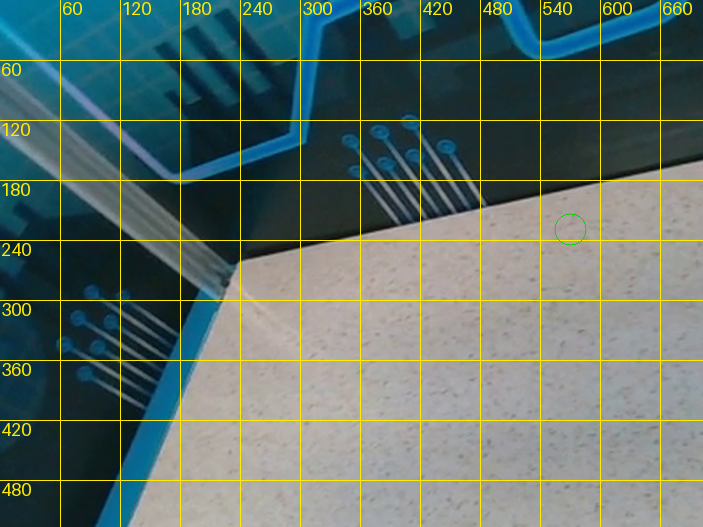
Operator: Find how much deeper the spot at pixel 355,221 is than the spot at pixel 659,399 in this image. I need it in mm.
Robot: 336 mm.
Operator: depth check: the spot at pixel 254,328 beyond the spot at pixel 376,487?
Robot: Yes.
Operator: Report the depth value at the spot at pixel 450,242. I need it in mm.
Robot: 731 mm.
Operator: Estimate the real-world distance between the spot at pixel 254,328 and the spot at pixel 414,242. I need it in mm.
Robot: 228 mm.
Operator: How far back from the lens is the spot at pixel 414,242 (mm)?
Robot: 766 mm.
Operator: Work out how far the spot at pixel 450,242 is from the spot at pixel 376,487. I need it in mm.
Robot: 272 mm.
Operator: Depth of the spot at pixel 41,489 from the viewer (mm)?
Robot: 770 mm.
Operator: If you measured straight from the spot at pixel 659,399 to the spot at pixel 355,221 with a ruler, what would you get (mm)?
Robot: 429 mm.
